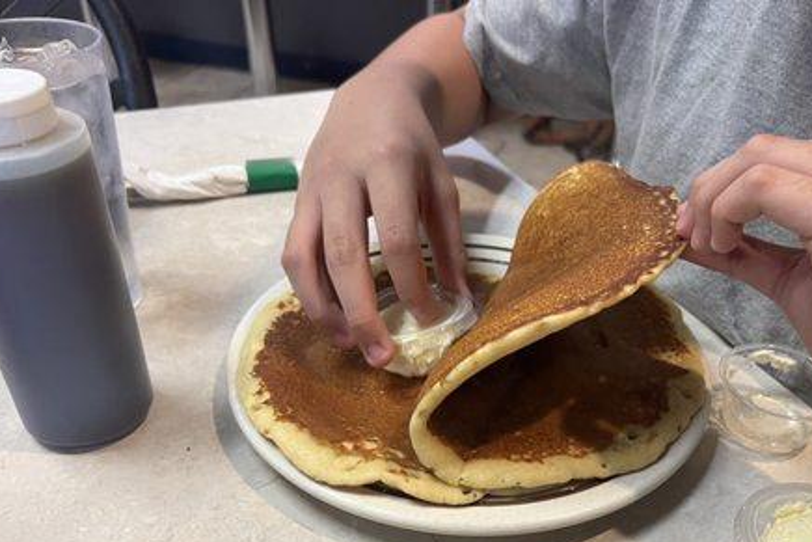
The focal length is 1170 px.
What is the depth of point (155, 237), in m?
0.708
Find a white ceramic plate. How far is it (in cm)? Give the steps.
Position in the image: (488, 507)
Opposite edges: (235, 418), (663, 481)
Size in the image = √((663 − 235)² + (481 − 418)²) = 433 px
Physical size ≈ 18.4 cm
Distance = focal length × physical size / size in the image = 1170 × 18.4 / 433 = 49.7 cm
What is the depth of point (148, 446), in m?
0.552
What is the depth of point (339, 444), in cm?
51.9
